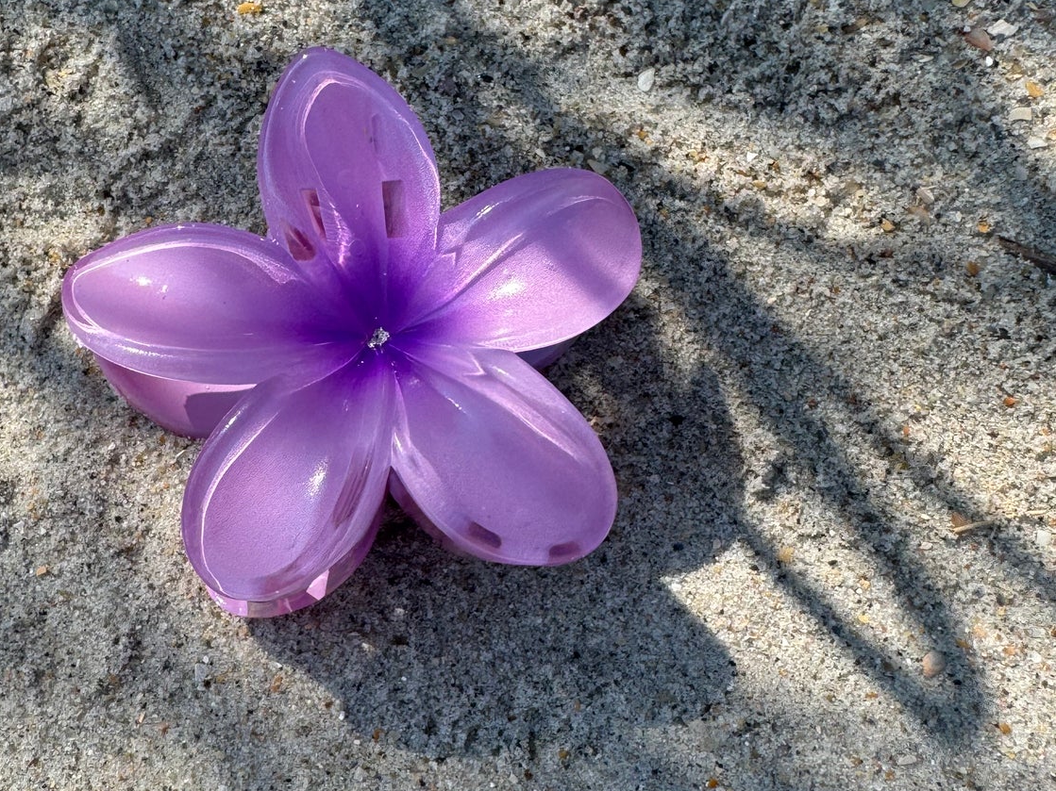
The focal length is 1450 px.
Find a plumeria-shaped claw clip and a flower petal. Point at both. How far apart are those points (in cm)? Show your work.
Plumeria-shaped claw clip: at (367, 349), depth ≈ 19.7 cm
Flower petal: at (200, 308), depth ≈ 19.0 cm
Gap across the image ≈ 2.3 cm
Depth gap = 19.7 - 19.0 = 0.7 cm
Straight-line distance = √(gap across the image² + depth gap²) = √(2.3² + 0.7²) = 2.4 cm
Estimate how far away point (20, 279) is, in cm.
22.7
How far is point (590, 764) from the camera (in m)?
0.21
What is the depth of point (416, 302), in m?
0.20
